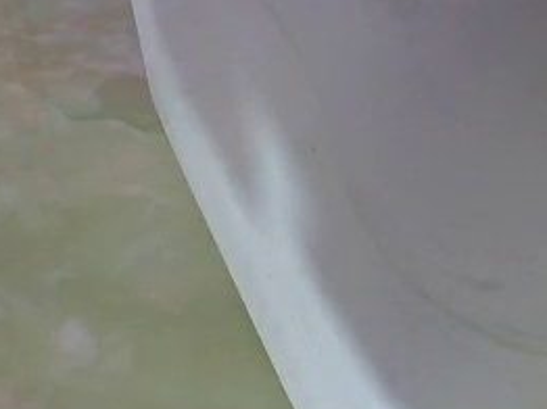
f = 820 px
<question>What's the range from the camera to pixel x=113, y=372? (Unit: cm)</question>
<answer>Around 20.2 centimeters.</answer>
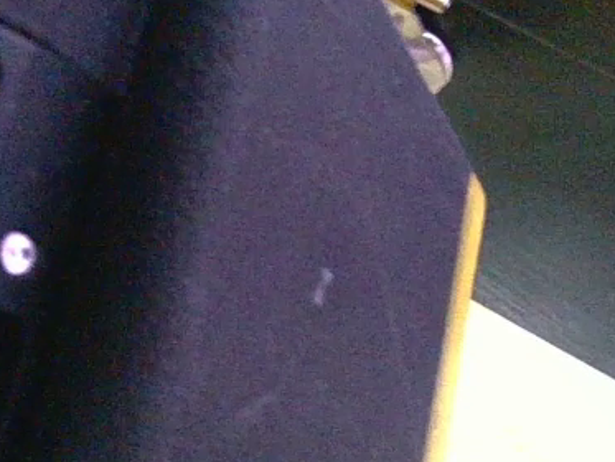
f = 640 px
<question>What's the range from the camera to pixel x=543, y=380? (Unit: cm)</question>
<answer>Around 14.5 centimeters.</answer>
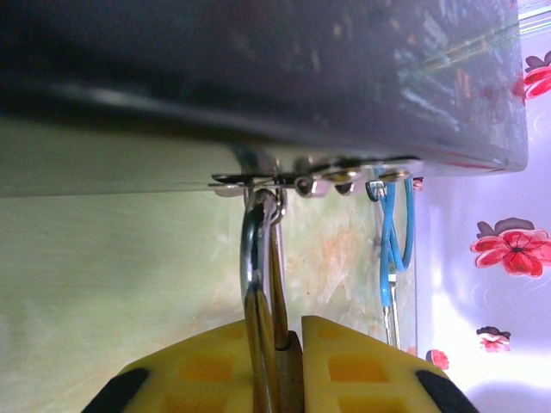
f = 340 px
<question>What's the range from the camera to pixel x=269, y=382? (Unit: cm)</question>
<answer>Around 6.2 centimeters.</answer>
